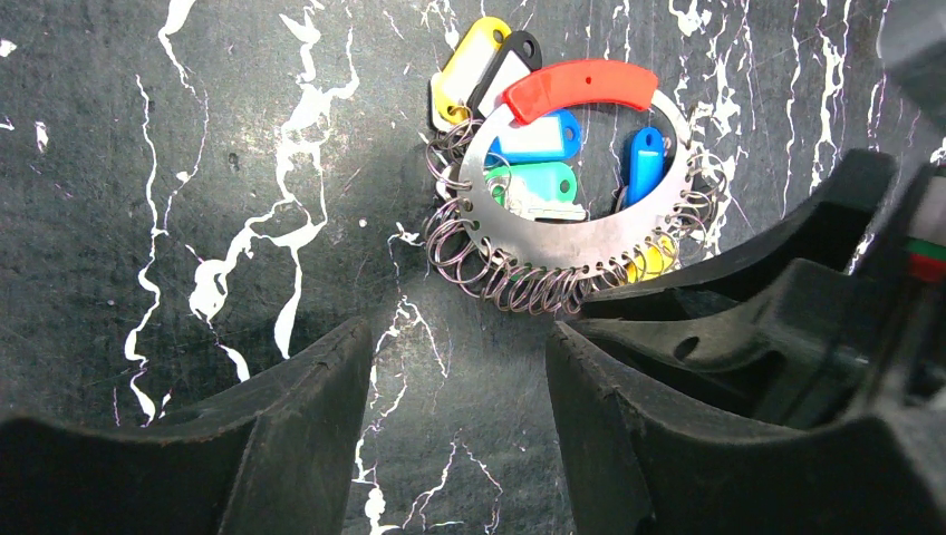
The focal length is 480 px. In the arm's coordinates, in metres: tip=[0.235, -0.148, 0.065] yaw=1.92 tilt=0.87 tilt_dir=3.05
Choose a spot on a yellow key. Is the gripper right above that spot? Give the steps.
Yellow key: at (454, 84)
Where the gripper would land: (401, 303)
Error right in the image ≈ 0.021 m
Error up in the image ≈ 0.087 m
Image right, in the arm's axes = (cos(yaw), sin(yaw)) = (cos(1.92), sin(1.92)) = (-0.342, 0.940)
Image up, in the arm's axes = (-sin(yaw), cos(yaw)) = (-0.940, -0.342)
Move = error right × image right + error up × image up = 0.021 × (-0.342, 0.940) + 0.087 × (-0.940, -0.342) = (-0.089, -0.010) m
New position = tip + move = (0.235, -0.148) + (-0.089, -0.010) = (0.146, -0.158) m
Distance to move = √((-0.089)² + (-0.010)²) = 0.090 m
Lined up (within 0.02 m)? 0.090 ≥ 0.02, so no
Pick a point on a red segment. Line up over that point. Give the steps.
Red segment: at (576, 83)
Where the gripper would land: (401, 303)
Error right in the image ≈ 0.070 m
Error up in the image ≈ 0.090 m
Image right, in the arm's axes = (cos(yaw), sin(yaw)) = (cos(1.92), sin(1.92)) = (-0.342, 0.940)
Image up, in the arm's axes = (-sin(yaw), cos(yaw)) = (-0.940, -0.342)
Move = error right × image right + error up × image up = 0.070 × (-0.342, 0.940) + 0.090 × (-0.940, -0.342) = (-0.109, 0.035) m
New position = tip + move = (0.235, -0.148) + (-0.109, 0.035) = (0.126, -0.113) m
Distance to move = √((-0.109)² + 0.035²) = 0.114 m
Already lined up (within 0.02 m)? 0.114 ≥ 0.02, so no
